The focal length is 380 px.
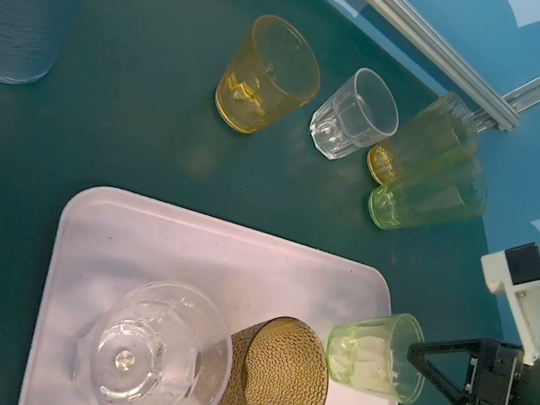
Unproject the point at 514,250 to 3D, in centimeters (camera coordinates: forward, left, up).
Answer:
(28.9, -20.2, -3.7)

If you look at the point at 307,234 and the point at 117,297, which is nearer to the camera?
the point at 117,297

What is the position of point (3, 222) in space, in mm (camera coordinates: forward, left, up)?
(277, 175, -14)

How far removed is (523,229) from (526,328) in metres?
0.59

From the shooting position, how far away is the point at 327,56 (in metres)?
0.57

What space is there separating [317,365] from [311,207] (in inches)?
8.42

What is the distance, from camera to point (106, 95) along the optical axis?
34.9 cm

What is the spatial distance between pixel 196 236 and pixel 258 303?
0.280ft

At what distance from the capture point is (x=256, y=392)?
236 mm

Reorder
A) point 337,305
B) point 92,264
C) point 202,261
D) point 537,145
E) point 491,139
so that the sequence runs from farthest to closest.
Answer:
point 491,139 > point 537,145 > point 337,305 > point 202,261 > point 92,264

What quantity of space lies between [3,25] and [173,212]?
158mm

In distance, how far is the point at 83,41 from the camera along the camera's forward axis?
0.35 m

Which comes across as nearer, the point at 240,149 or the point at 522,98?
the point at 240,149

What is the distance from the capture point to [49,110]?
31.7 centimetres

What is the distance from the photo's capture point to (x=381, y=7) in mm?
592

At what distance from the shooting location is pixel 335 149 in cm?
49.0

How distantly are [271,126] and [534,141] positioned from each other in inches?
25.92

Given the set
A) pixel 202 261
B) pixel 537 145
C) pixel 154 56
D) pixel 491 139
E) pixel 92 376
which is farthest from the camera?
pixel 491 139

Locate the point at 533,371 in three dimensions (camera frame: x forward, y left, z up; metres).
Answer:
(0.260, -0.202, -0.120)

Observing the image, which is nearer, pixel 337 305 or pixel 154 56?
pixel 154 56

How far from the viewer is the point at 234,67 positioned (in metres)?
0.38

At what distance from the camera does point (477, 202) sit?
0.44 meters

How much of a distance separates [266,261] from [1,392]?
0.22 metres
